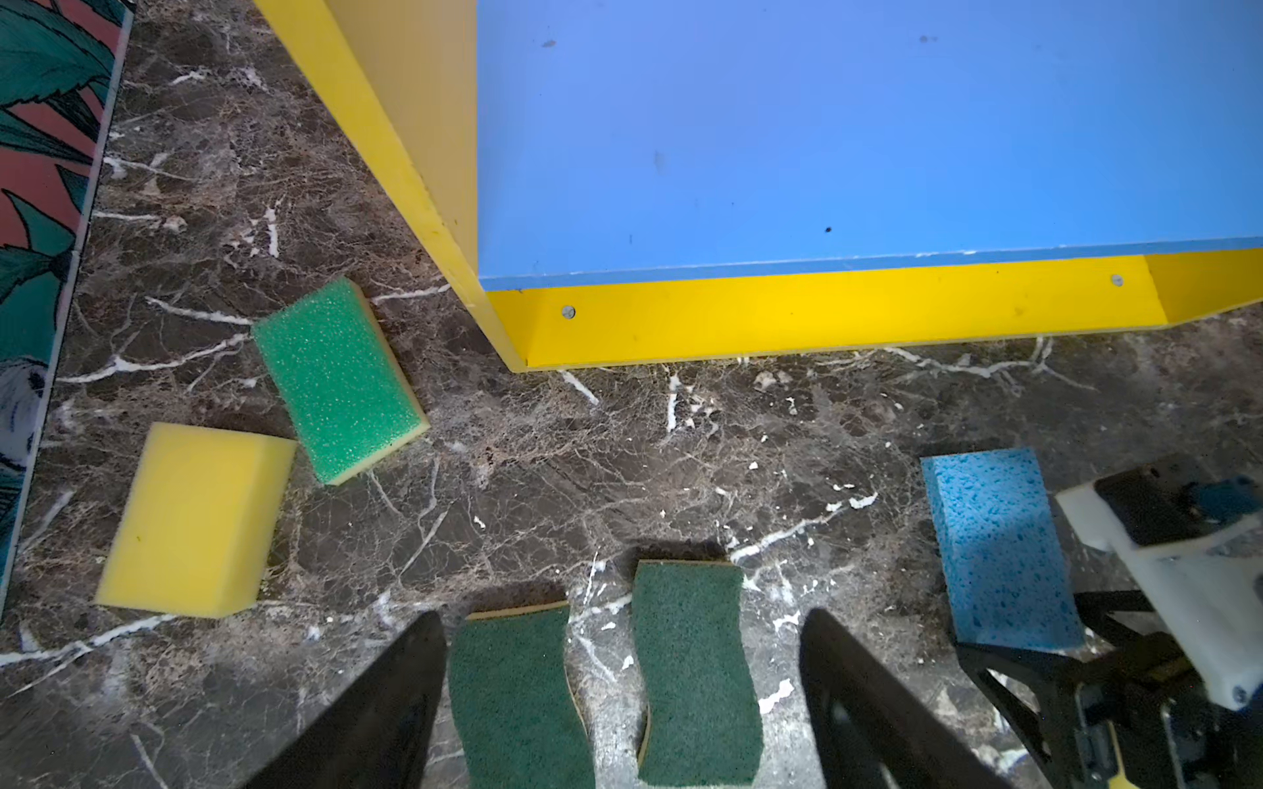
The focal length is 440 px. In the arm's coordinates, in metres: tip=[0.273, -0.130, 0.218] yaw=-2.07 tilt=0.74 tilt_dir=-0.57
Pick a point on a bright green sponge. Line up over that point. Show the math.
Bright green sponge: pixel (339, 379)
Where the gripper would land: (594, 551)
Offset right in the picture ≈ -0.169 m
Offset up in the picture ≈ 0.104 m
Picture right, in the arm's axes = (cos(yaw), sin(yaw)) = (cos(-2.07), sin(-2.07)) = (-0.479, -0.878)
Picture up, in the arm's axes = (-sin(yaw), cos(yaw)) = (0.878, -0.479)
Move = offset right × picture right + offset up × picture up = -0.169 × (-0.479, -0.878) + 0.104 × (0.878, -0.479) = (0.172, 0.099) m
New position = tip + move = (0.273, -0.130) + (0.172, 0.099) = (0.445, -0.031) m
Distance to move = √(0.172² + 0.099²) = 0.198 m
Already lined up (within 0.02 m)? 0.198 ≥ 0.02, so no
